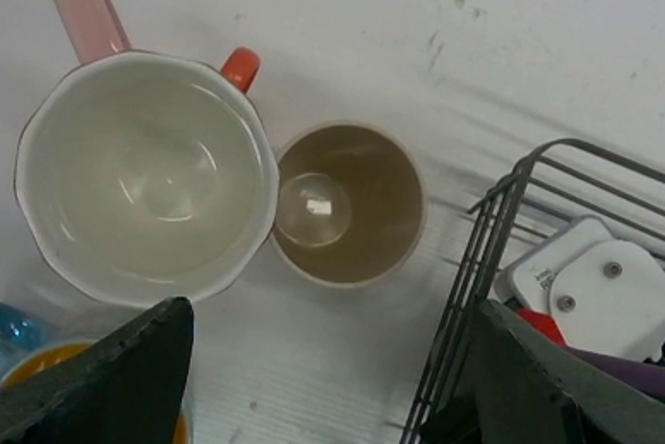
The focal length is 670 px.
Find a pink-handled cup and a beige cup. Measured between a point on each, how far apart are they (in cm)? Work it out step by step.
Pink-handled cup: at (148, 177), depth: about 24.9 cm
Beige cup: at (348, 204), depth: about 41.6 cm
Offset across the image: about 7.2 cm
Depth offset = 41.6 - 24.9 = 16.7 cm
Distance = sqrt(offset across the image^2 + depth offset^2) = sqrt(7.2^2 + 16.7^2) = 18.2 cm
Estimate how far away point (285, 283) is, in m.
0.409
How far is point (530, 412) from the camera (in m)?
0.105
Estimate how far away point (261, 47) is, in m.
0.406
